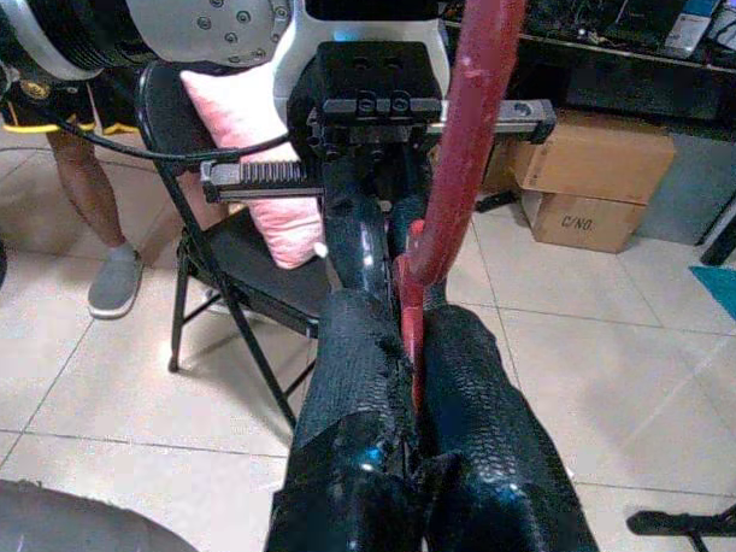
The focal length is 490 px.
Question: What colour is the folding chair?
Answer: Black

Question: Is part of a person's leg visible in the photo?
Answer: Yes, it is

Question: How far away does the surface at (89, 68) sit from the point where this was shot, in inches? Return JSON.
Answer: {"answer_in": 9.8}

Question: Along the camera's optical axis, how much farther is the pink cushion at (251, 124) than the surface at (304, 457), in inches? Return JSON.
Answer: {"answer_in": 30.5}

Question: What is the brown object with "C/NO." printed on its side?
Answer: It is a cardboard box.

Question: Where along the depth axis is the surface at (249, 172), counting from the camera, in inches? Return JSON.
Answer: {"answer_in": 7.6}

